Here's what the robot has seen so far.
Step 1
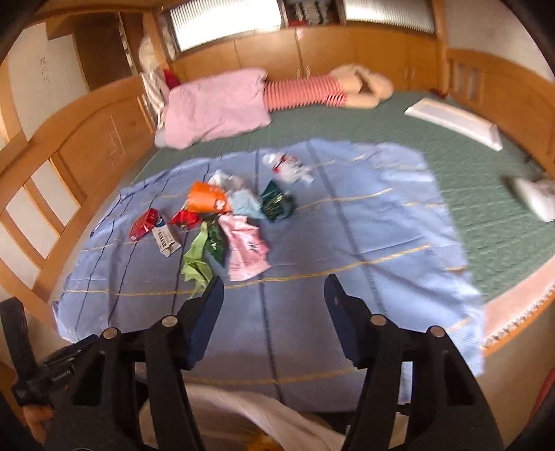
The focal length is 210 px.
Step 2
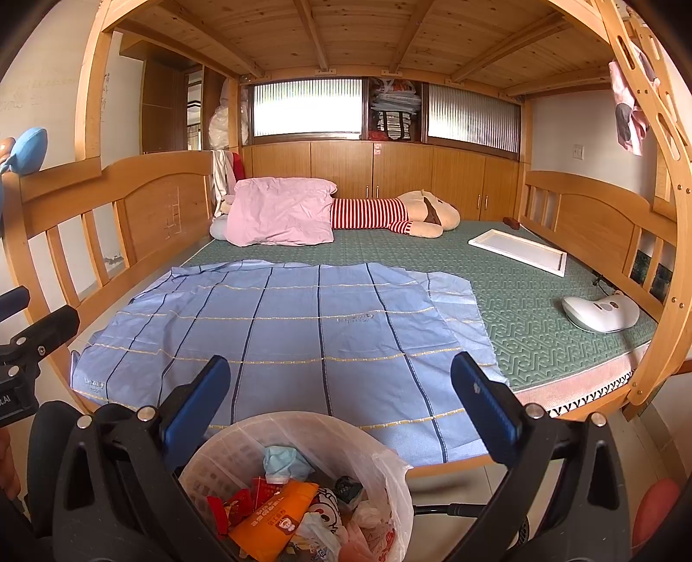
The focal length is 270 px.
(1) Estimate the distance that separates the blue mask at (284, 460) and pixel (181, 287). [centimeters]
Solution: That's roughly 68.4 cm.
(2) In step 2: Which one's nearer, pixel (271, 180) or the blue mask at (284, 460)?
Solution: The blue mask at (284, 460) is closest.
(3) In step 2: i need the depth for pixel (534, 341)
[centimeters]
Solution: The camera is 52.0 cm from pixel (534, 341).
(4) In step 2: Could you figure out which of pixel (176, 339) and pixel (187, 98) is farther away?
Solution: pixel (187, 98)
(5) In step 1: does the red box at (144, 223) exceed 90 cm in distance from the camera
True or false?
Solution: false
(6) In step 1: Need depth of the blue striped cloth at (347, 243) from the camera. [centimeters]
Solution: It's 34.9 cm away.
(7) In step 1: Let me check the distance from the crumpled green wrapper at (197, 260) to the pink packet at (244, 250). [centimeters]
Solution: 9.3 cm or so.
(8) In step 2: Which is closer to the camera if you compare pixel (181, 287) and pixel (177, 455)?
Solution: That's pixel (177, 455).
